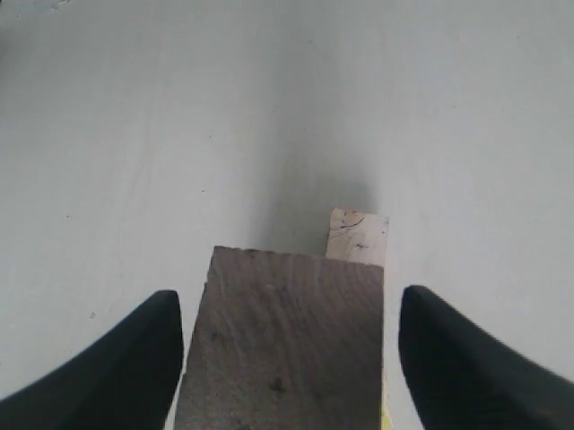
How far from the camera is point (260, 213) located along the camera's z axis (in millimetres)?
354

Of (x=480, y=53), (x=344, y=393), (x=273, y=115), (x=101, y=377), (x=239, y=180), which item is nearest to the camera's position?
(x=101, y=377)

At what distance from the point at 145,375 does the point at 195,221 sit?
26.4 centimetres

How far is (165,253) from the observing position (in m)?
0.338

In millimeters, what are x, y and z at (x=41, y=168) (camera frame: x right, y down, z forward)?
(-208, -24, 381)

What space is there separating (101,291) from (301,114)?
0.735ft

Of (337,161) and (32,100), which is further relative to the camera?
(32,100)

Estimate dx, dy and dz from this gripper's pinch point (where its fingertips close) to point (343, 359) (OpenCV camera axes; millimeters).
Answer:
(12, 5, -13)

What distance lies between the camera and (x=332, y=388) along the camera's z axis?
0.104 metres

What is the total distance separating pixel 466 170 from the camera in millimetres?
374

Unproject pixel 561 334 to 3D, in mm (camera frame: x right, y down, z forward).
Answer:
(189, 94, 305)

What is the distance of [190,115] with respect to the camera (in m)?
0.409

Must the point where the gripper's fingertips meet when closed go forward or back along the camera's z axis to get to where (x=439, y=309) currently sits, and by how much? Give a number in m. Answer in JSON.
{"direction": "back", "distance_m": 0.019}

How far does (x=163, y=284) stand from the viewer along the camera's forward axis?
1.068ft

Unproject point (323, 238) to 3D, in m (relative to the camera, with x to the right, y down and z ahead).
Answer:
(0.029, 0.032, 0.342)

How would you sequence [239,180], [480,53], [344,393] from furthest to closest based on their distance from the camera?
[480,53]
[239,180]
[344,393]

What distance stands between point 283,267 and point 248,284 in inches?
0.41

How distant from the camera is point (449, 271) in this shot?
0.328 metres

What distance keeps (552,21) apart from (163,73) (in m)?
0.405

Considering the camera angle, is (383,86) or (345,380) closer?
(345,380)

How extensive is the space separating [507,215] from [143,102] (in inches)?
13.10

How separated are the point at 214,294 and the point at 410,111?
335 millimetres

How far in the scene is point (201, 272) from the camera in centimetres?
32.9

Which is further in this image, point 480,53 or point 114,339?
point 480,53

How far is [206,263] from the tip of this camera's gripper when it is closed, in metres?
0.222

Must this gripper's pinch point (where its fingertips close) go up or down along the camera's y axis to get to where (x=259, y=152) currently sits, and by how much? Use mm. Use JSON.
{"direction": "up", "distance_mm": 73}

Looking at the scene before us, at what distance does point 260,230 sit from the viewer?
346 mm
